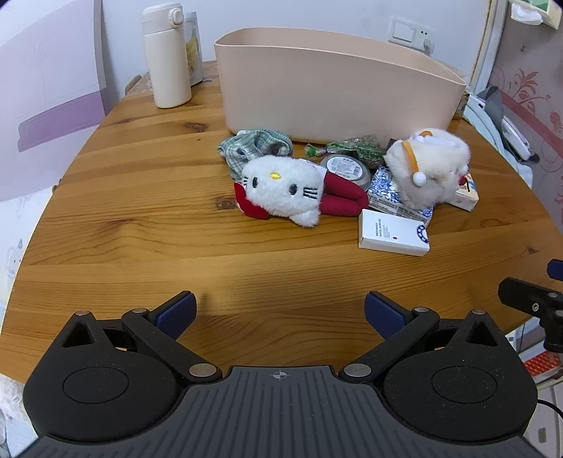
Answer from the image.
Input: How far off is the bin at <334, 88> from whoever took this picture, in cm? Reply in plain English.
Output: Its depth is about 22.4 centimetres.
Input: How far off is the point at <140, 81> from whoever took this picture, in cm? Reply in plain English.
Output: Its depth is about 48.7 centimetres.
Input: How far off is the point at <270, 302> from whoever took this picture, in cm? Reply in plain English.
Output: Its depth is about 17.3 centimetres.
